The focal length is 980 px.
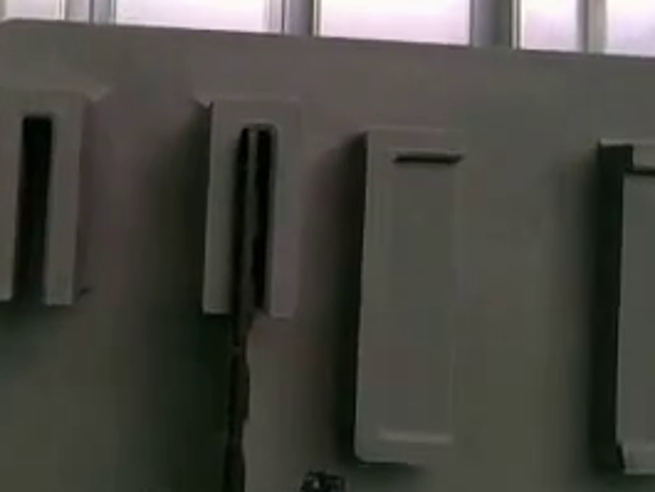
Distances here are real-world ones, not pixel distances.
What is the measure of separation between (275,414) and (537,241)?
5.9 cm

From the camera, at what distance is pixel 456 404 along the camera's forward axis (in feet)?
0.631

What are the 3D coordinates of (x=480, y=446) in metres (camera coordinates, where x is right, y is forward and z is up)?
(0.027, 0.194, -0.036)

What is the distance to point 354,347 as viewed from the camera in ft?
0.591

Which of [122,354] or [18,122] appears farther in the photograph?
[122,354]

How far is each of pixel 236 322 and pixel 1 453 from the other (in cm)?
5.3

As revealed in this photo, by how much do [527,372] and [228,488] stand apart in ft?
0.197

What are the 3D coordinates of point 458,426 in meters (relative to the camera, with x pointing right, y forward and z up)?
(0.023, 0.193, -0.033)

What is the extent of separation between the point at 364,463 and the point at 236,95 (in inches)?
2.84

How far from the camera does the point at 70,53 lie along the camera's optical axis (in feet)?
0.572

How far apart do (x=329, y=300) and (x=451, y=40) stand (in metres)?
0.056

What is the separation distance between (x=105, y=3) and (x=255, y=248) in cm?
6.0

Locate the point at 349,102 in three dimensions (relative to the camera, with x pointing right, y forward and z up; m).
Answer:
(0.004, 0.184, 0.027)

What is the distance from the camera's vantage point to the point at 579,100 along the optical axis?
0.193 m

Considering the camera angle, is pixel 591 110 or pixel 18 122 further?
pixel 591 110

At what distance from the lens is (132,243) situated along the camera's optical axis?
0.179 metres

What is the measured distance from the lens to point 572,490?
19.8cm

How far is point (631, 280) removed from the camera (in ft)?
0.615

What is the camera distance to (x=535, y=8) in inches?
7.75

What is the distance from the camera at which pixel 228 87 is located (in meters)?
0.180
